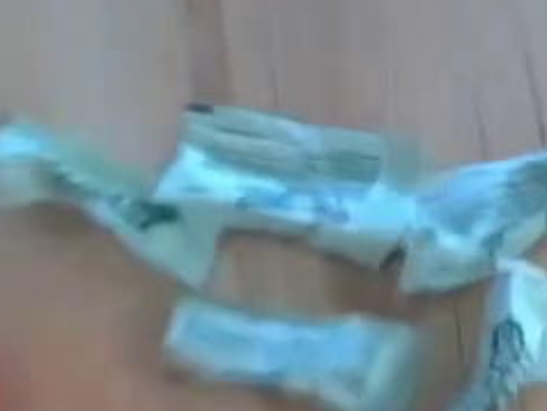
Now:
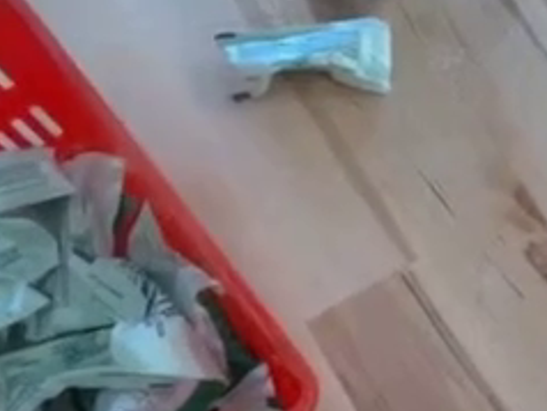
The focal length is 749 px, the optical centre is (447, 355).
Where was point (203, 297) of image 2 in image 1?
out of view
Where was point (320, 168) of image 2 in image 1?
out of view
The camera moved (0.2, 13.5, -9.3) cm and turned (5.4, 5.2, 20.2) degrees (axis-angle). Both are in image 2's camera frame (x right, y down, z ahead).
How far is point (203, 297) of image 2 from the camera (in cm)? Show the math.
Same point in image 1: out of view, so can't triangulate
Depth by eye ≈ 20.4 cm
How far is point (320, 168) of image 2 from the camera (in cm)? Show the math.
Same point in image 1: out of view, so can't triangulate
Depth by eye ≈ 25.8 cm
